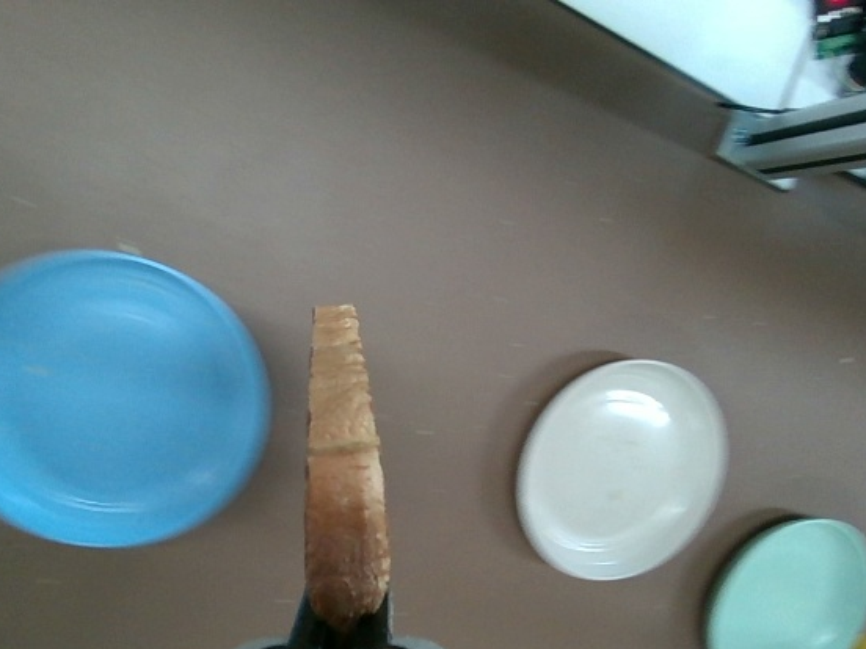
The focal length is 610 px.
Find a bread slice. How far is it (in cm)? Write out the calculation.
Pixel: (345, 510)
Edge pixels: (306, 468), (380, 468)
Span in pixels = 380 - 306 = 74 px
True span ~ 1.6 cm
Depth = focal length * true span / span in pixels = 610 * 1.6 / 74 = 13.2 cm
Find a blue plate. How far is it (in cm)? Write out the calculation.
Pixel: (99, 400)
Edge pixels: (97, 251), (97, 546)
Span in pixels = 546 - 251 = 295 px
True span ~ 19.8 cm
Depth = focal length * true span / span in pixels = 610 * 19.8 / 295 = 40.9 cm
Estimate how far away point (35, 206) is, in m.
0.383
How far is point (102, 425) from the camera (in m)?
0.414
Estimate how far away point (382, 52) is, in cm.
42.1
